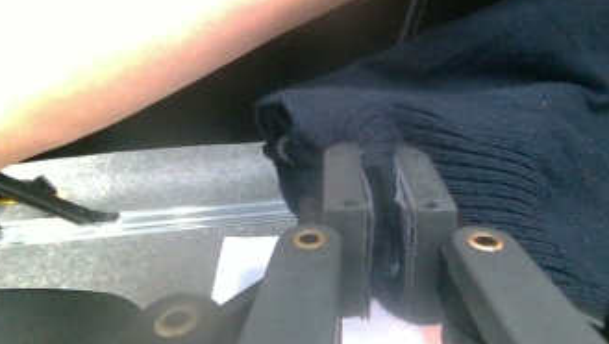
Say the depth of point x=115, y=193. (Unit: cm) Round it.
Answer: approx. 139 cm
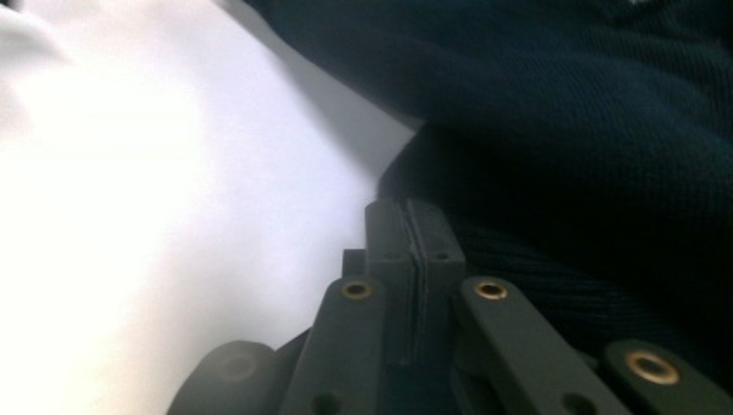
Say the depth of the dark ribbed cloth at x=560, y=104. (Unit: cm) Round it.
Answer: approx. 9 cm
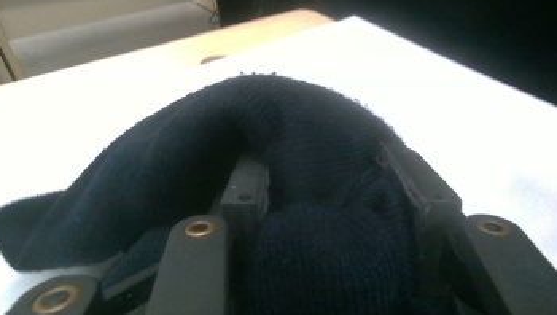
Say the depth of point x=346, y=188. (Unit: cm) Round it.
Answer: approx. 10 cm
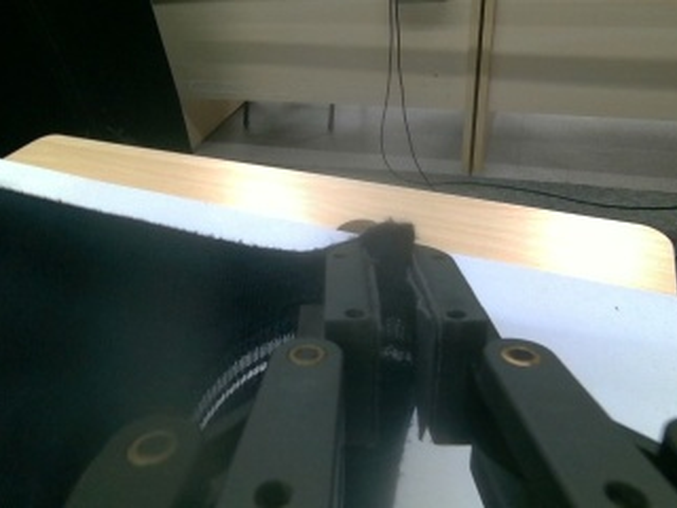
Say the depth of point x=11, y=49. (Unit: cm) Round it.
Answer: approx. 132 cm
